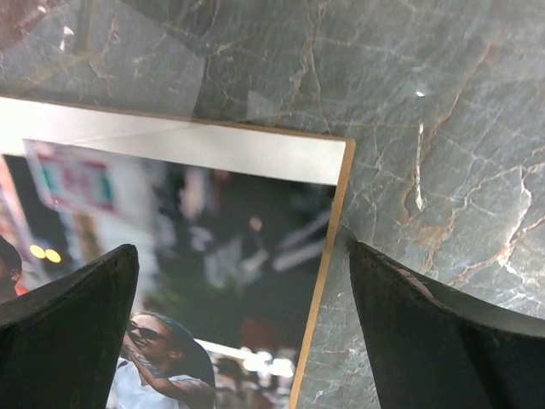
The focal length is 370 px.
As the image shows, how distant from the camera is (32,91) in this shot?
0.446 ft

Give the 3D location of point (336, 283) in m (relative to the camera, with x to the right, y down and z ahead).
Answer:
(0.028, 0.035, 0.164)

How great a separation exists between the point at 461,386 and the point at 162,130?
11.6 cm

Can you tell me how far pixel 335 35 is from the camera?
112mm

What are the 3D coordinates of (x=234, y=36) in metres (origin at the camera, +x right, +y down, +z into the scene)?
(-0.012, -0.053, 0.116)

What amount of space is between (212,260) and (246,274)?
0.02m

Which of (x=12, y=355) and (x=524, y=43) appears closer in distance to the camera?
(x=12, y=355)

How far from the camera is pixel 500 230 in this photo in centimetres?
13.8

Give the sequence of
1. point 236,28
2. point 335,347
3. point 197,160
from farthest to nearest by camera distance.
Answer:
1. point 335,347
2. point 197,160
3. point 236,28

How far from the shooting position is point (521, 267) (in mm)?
145

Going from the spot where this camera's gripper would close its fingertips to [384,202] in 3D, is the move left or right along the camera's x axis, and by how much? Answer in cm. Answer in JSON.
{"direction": "right", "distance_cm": 5.4}

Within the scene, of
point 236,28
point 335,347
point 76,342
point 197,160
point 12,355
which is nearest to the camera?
point 12,355

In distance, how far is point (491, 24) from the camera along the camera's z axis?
0.346 ft

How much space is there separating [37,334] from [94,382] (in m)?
0.04

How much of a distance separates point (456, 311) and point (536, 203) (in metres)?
0.07

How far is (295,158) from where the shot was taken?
0.13 m

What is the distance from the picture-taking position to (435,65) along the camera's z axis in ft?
0.37

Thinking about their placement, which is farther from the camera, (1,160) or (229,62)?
(1,160)

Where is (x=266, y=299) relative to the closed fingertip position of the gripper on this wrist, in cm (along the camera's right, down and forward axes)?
(0.9, 2.5, 2.1)

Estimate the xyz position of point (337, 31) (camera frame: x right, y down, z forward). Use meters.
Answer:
(0.019, -0.052, 0.112)

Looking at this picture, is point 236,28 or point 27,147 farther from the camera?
point 27,147

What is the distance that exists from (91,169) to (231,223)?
0.06m

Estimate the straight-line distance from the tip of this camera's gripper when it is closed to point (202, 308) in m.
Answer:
0.05

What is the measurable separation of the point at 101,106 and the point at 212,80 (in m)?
0.05

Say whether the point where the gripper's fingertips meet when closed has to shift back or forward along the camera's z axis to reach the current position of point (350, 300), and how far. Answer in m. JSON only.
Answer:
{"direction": "forward", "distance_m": 0.019}

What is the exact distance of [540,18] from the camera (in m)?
0.10

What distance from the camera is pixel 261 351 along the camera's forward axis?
0.19 m
